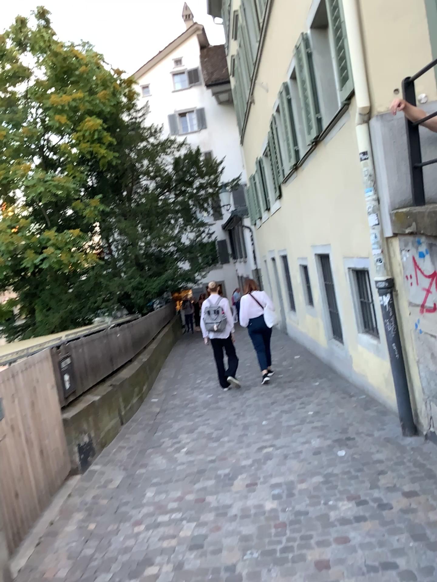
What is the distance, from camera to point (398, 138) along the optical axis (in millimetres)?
3832

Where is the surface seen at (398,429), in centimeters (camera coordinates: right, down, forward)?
(158, 127, 424)

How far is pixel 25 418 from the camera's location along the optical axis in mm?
3684

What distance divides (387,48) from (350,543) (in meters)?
3.53

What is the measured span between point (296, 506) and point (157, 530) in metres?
0.95

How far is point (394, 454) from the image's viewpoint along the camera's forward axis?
379cm

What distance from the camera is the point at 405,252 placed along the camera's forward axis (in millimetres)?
3941

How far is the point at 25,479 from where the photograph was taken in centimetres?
354

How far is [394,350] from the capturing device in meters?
4.19

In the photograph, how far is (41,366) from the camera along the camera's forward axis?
13.7 ft

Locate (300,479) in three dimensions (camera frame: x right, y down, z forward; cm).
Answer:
(62, 147, 364)

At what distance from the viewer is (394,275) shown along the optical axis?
4066mm

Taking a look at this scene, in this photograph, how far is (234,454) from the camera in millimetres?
4426

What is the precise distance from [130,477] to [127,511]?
70cm

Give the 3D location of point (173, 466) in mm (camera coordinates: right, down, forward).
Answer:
(-405, 1655, 4414)

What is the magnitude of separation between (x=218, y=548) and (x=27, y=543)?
142 cm

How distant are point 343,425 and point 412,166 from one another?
2.48 metres
